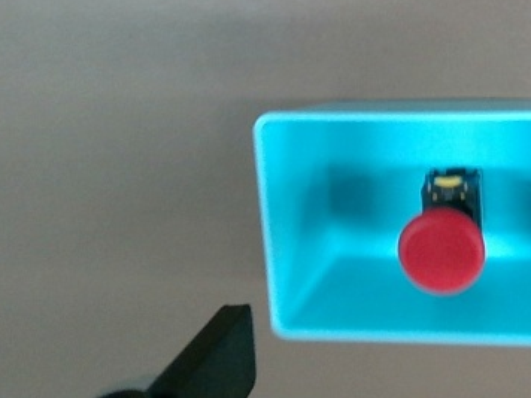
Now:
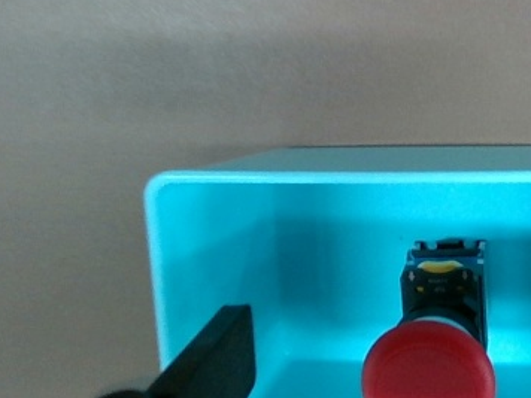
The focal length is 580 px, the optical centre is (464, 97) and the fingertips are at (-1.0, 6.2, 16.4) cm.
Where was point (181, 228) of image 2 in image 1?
[274, 154]
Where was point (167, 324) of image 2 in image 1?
[269, 215]
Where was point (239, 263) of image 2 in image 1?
[307, 181]
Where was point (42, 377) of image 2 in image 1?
[153, 272]
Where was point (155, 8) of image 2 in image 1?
out of view
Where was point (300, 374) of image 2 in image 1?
[346, 266]
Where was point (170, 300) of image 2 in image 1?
[269, 200]
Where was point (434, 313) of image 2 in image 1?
[444, 208]
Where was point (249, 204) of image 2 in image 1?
[314, 140]
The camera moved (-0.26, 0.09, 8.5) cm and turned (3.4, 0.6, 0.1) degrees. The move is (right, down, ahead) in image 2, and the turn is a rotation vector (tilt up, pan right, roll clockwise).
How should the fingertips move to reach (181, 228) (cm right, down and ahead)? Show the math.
Match in image 1: (274, 154)
Lens distortion: small
Without the rotation = (274, 154) rotated by (-3.4, -0.6, -0.1) degrees = (266, 190)
Parallax in x = 266 − 181 = 85 px
Pixels from centre = 266 − 464 = -198 px
Depth = (focal length × move right − pixels from centre × move ahead) / parallax = (580 × (-0.26) − (-198) × 8.5) / 85 = (-150.8 − (-1683)) / 85 = 1532.2 / 85 = 18.0 cm
Right of the camera = (x − centre x) × depth / focal length = (181 − 464) × 18.0 / 580 = -8.8 cm
Down from the camera = (y − centre y) × depth / focal length = (228 − 97) × 18.0 / 580 = 4.1 cm
Offset = (right, down, depth) − fingertips = (-8.8, 4.1, 18.0) − (-1.0, 6.2, 16.4) = (-7.8, -2.1, 1.6) cm
Would closing now pinch that exact spot? no
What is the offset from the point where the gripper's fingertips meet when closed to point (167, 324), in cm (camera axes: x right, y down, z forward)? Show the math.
Match in image 1: (269, 215)
Lens distortion: small
Without the rotation = (269, 215) rotated by (-3.4, -0.6, -0.1) degrees = (260, 252)
Parallax in x = 260 − 167 = 93 px
Pixels from centre = 260 − 464 = -204 px
Depth = (focal length × move right − pixels from centre × move ahead) / parallax = (580 × (-0.26) − (-204) × 8.5) / 93 = (-150.8 − (-1734)) / 93 = 1583.2 / 93 = 17.0 cm
Right of the camera = (x − centre x) × depth / focal length = (167 − 464) × 17.0 / 580 = -8.7 cm
Down from the camera = (y − centre y) × depth / focal length = (324 − 97) × 17.0 / 580 = 6.7 cm
Offset = (right, down, depth) − fingertips = (-8.7, 6.7, 17.0) − (-1.0, 6.2, 16.4) = (-7.7, 0.5, 0.6) cm
Would closing now pinch that exact spot? no
